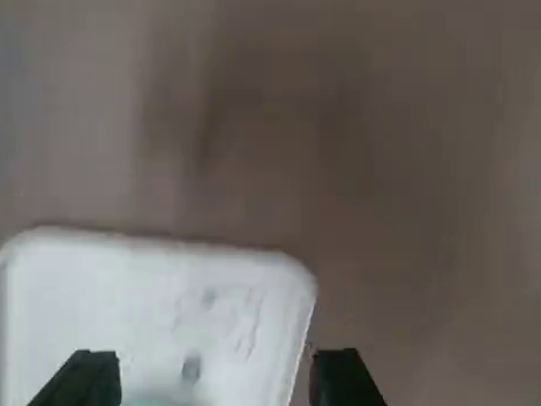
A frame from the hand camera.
Question: Is the spot at pixel (190, 344) nearer the camera than the spot at pixel (57, 138), or is it the reverse?
Answer: The spot at pixel (57, 138) is nearer the lens.

Question: Tell me the distance from the viewpoint to the spot at pixel (47, 294).
Answer: Its depth is about 29.8 cm.

Question: Distance between the spot at pixel (0, 369) and the spot at pixel (133, 325) please
Answer: My estimate is 10.1 cm.

Question: What depth would a depth sensor at the camera report for the spot at pixel (54, 203)?
Answer: Looks like 28.4 cm.

Question: What's the as-the-crow-flies distance from the spot at pixel (57, 138) to the spot at pixel (137, 324)?
Answer: 14.1 cm or so.

